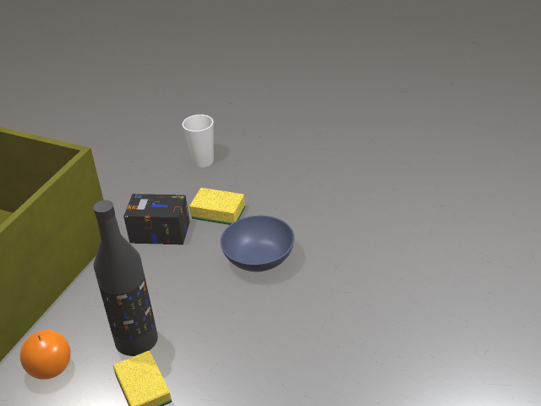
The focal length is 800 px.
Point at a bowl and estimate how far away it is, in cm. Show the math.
Position in the image: (257, 243)
Opposite edges: (221, 243), (292, 243)
Span in pixels = 292 - 221 = 71 px
Actual span ≈ 13.8 cm
Distance from the camera = focal length · actual span / span in pixels = 800 · 13.8 / 71 = 155.5 cm
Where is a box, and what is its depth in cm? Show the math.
Position in the image: (157, 219)
Opposite edges: (124, 218), (188, 219)
Span in pixels = √((188 - 124)² + (219 - 218)²) = 64 px
Actual span ≈ 12.9 cm
Distance from the camera = focal length · actual span / span in pixels = 800 · 12.9 / 64 = 161.2 cm
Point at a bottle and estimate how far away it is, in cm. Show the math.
Position in the image: (122, 287)
Opposite edges: (98, 283), (143, 271)
Span in pixels = √((143 - 98)² + (283 - 271)²) = 47 px
Actual span ≈ 7.3 cm
Distance from the camera = focal length · actual span / span in pixels = 800 · 7.3 / 47 = 124.3 cm
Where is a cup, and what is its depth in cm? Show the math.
Position in the image: (199, 139)
Opposite edges: (197, 115), (201, 166)
Span in pixels = √((201 - 197)² + (166 - 115)²) = 51 px
Actual span ≈ 11.5 cm
Distance from the camera = focal length · actual span / span in pixels = 800 · 11.5 / 51 = 180.4 cm
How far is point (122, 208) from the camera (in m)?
1.693
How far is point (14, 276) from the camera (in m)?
1.364
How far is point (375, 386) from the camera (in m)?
1.287
